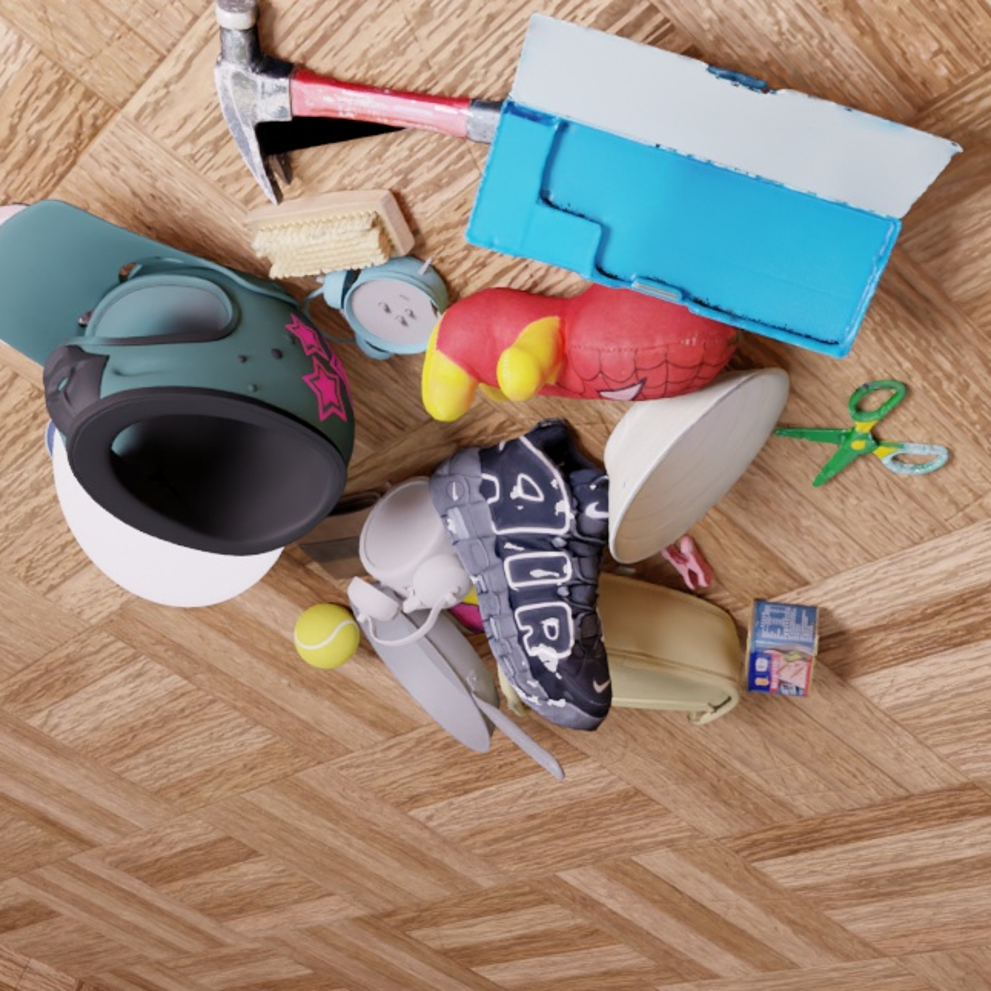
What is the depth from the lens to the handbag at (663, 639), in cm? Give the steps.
Edge pixels: (600, 578), (737, 703)
Physical span across the line of sight ≈ 16.6 cm
Span in pixels = √((737 − 600)² + (703 − 578)²) = 185 px
Focal length ≈ 1410 px
Distance = focal length × physical span / span in pixels = 1410 × 16.6 / 185 = 126.5 cm
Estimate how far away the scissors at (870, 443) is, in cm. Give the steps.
Edge pixels: (774, 433), (950, 456)
Physical span across the line of sight ≈ 13.1 cm
Span in pixels = √((950 − 774)² + (456 − 433)²) = 177 px
Distance = focal length × physical span / span in pixels = 1410 × 13.1 / 177 = 104.4 cm
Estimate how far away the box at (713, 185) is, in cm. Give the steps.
Edge pixels: (497, 125), (892, 247)
Physical span across the line of sight ≈ 24.0 cm
Span in pixels = √((892 − 497)² + (247 − 125)²) = 413 px
Distance = focal length × physical span / span in pixels = 1410 × 24.0 / 413 = 81.9 cm
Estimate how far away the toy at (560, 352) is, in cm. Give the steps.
Edge pixels: (422, 364), (737, 330)
Physical span across the line of sight ≈ 21.3 cm
Span in pixels = √((737 − 422)² + (364 − 330)²) = 317 px
Distance = focal length × physical span / span in pixels = 1410 × 21.3 / 317 = 94.7 cm
